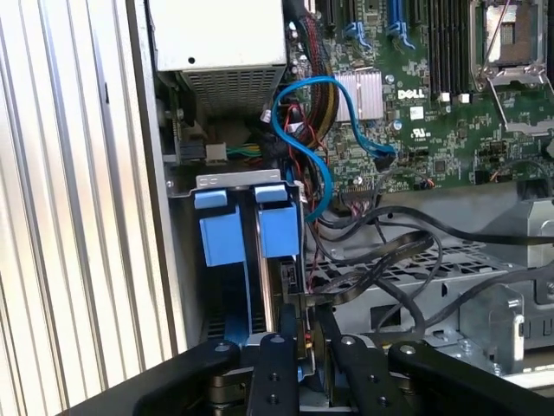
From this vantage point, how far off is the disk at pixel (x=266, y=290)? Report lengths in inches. 7.6
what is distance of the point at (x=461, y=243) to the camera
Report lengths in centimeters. 34.7
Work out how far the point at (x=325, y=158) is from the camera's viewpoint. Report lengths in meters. 0.319
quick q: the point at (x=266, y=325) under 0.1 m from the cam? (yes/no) no
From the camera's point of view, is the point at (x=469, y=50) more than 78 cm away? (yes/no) no
